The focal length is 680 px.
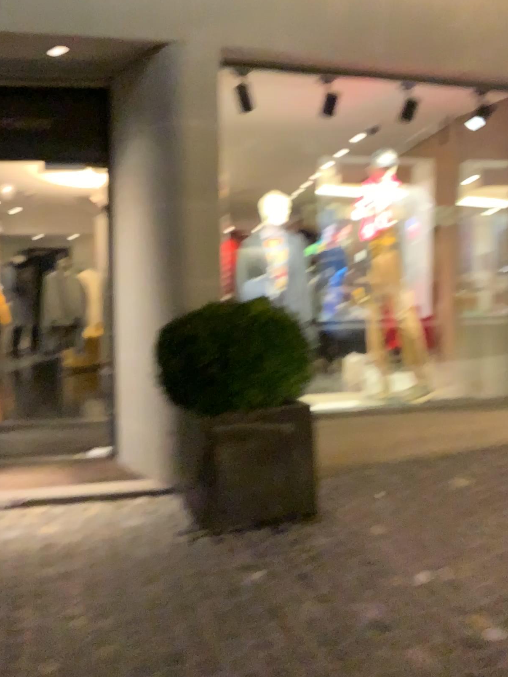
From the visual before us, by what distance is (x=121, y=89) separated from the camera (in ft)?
14.6

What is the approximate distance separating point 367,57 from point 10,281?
2.82 meters

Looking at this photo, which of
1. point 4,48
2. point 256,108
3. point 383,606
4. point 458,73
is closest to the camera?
point 383,606

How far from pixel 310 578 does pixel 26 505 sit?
5.88ft

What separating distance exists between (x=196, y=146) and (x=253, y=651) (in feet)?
8.77

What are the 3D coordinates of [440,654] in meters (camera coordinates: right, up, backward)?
(0.61, -1.03, -2.27)

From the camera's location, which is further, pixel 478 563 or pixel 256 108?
pixel 256 108

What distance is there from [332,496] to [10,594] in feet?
5.69

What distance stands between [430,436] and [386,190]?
5.56ft

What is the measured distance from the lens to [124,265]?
459cm

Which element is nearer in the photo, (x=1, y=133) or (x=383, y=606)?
(x=383, y=606)

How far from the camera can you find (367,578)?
280cm

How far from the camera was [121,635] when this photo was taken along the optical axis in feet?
8.02

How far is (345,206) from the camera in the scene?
4.54 m

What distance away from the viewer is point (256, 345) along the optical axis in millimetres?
3277

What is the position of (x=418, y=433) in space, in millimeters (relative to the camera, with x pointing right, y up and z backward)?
(1076, -622, -4480)

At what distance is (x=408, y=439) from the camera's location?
446 centimetres

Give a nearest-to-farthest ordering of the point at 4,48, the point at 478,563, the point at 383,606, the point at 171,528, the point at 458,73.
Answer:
the point at 383,606, the point at 478,563, the point at 171,528, the point at 4,48, the point at 458,73

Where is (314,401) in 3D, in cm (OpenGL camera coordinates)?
(41, -43, -464)

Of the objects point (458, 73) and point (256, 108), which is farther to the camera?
point (256, 108)

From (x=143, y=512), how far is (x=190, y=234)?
5.14 ft

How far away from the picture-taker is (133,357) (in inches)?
177

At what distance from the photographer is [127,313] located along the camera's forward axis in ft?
15.0
